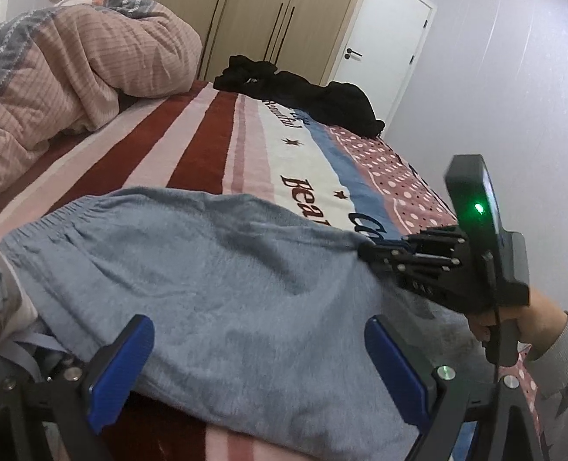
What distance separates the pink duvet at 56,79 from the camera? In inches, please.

about 10.1 in

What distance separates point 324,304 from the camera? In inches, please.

about 8.1 in

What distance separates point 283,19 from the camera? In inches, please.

about 55.4 in

